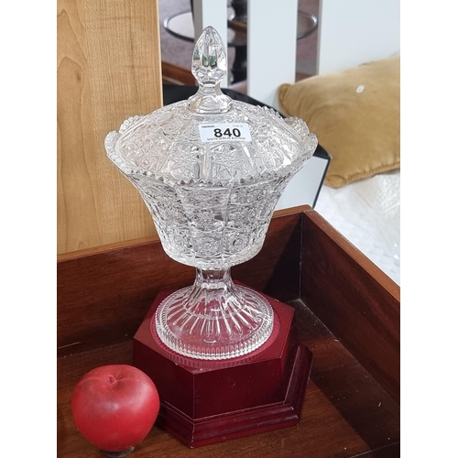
which farther the gold cushion vs the red apple: the gold cushion
the point at (241, 223) z-depth: 34.2 inches
the fluted glass foot distance from viewpoint: 36.7 inches
true distance the red apple at (114, 407) to the crystal lid at (210, 135): 9.3 inches
the point at (93, 266) or the crystal lid farther away: the point at (93, 266)
depth reading for the cut crystal bon bon dish: 33.1 inches
estimated depth of the point at (292, 236): 42.1 inches
sensor-to-point at (70, 281) distance: 38.9 inches
